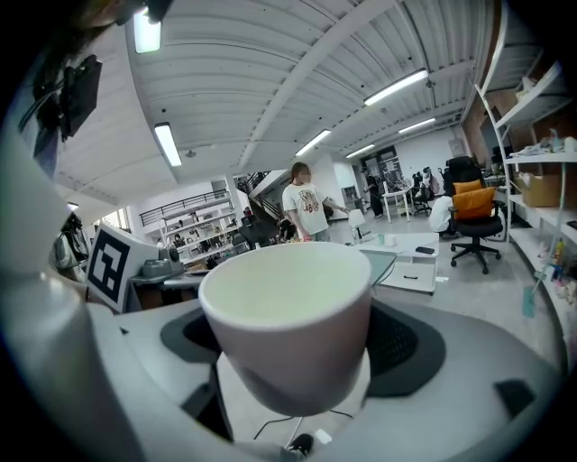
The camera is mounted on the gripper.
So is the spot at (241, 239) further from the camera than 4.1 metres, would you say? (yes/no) No.
